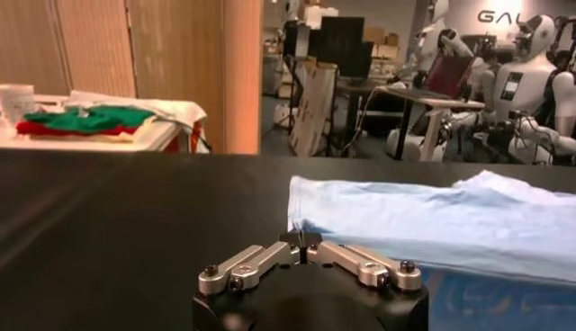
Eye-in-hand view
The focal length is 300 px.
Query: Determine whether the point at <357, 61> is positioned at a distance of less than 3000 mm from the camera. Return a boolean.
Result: true
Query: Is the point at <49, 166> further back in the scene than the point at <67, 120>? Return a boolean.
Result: false
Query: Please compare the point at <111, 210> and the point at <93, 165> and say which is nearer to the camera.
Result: I'd say the point at <111, 210>.
